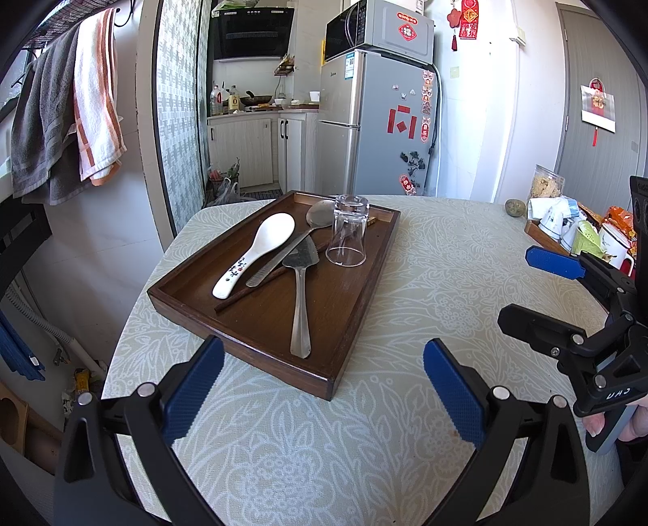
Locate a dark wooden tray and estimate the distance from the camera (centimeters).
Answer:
[344,355], 14.6 centimeters

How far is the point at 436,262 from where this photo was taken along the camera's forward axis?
28.5 cm

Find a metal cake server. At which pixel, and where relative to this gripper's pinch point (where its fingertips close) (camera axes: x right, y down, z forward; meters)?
(301, 307), offset (-0.016, -0.003, 0.066)

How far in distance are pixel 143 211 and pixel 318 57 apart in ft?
6.197

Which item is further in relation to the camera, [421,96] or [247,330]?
[421,96]

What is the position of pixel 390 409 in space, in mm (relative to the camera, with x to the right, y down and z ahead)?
(45, 94, 141)

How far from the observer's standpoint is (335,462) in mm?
112

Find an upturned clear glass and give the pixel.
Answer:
(348,230)

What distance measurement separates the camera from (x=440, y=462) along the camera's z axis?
0.106 meters

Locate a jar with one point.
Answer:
(544, 185)

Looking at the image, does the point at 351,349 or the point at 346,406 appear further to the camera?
the point at 351,349

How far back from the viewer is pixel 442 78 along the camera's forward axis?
736 millimetres

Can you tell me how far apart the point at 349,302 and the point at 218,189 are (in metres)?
1.684

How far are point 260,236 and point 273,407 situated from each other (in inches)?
7.28

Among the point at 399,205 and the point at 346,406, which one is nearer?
the point at 346,406

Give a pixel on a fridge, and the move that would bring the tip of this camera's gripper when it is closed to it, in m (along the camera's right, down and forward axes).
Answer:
[376, 121], offset (0.202, -0.571, 0.653)

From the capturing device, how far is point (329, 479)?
0.337 feet

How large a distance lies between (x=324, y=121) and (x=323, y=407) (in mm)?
1121

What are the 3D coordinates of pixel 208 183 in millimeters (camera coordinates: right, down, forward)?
(-869, -652, 1697)

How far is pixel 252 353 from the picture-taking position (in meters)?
0.148

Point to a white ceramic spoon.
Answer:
[259, 252]

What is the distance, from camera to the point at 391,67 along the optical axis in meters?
0.661

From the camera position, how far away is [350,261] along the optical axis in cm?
25.8
